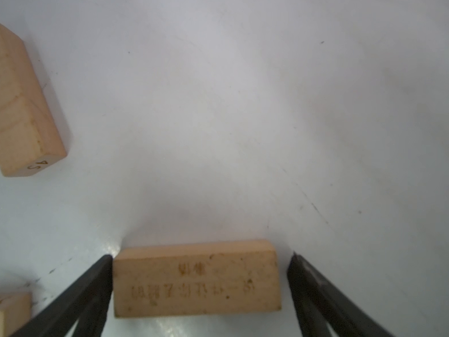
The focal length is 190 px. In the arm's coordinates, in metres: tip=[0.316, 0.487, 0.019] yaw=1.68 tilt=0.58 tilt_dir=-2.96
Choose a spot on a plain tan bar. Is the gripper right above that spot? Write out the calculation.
Plain tan bar: pixel (9, 97)
Where the gripper would land: (198, 266)
Gap right in the picture ≈ -0.095 m
Gap up in the picture ≈ 0.078 m
Picture right, in the arm's axes = (cos(yaw), sin(yaw)) = (cos(1.68), sin(1.68)) = (-0.109, 0.994)
Picture up, in the arm's axes = (-sin(yaw), cos(yaw)) = (-0.994, -0.109)
Move = gap right × picture right + gap up × picture up = -0.095 × (-0.109, 0.994) + 0.078 × (-0.994, -0.109) = (-0.067, -0.103) m
Target = tip + move = (0.316, 0.487) + (-0.067, -0.103) = (0.249, 0.384) m
Length of the move = √((-0.067)² + (-0.103)²) = 0.123 m
Lined up (within 0.02 m)? 0.123 ≥ 0.02, so no
